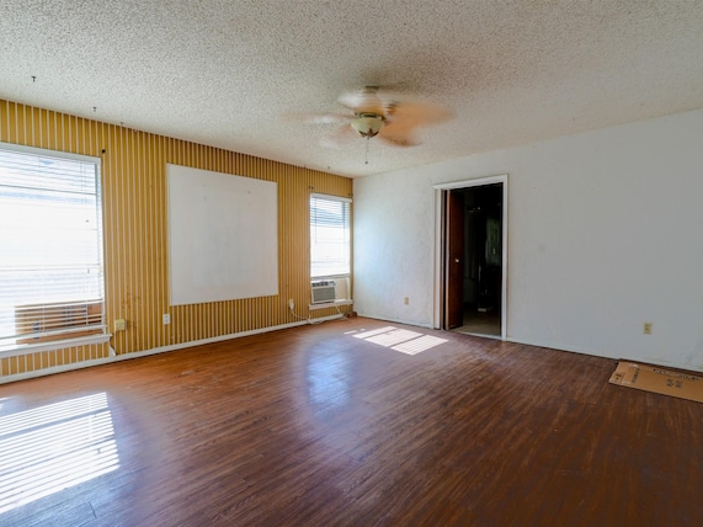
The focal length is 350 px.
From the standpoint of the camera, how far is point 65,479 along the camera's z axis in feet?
6.39

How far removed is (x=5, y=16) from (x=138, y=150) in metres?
2.04

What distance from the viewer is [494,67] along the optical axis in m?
2.54

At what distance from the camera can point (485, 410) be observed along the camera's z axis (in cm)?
264

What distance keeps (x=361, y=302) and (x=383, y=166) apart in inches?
96.1

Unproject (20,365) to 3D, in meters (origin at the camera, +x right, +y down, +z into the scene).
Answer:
(-3.11, 0.96, 3.46)

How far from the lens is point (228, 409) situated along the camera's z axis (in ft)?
9.02

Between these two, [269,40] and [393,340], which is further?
[393,340]

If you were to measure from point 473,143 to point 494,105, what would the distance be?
46.0 inches

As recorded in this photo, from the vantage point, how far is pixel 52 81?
2946mm

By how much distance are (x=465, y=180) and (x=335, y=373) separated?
3223mm

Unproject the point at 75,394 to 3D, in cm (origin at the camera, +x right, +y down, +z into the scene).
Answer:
(-232, 111, 309)

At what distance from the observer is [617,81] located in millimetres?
2712

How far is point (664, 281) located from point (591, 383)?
139cm

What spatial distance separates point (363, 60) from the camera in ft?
8.23

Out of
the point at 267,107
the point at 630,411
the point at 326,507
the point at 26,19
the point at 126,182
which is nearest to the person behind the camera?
the point at 326,507

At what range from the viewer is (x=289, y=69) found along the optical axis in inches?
105

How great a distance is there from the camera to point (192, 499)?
1762 millimetres

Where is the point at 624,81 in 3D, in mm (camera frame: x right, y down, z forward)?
(2176, -1444, 2709)

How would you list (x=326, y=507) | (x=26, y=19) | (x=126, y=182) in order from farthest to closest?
(x=126, y=182) → (x=26, y=19) → (x=326, y=507)

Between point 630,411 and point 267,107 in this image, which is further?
point 267,107

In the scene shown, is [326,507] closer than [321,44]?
Yes

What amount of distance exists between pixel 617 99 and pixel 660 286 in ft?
6.29
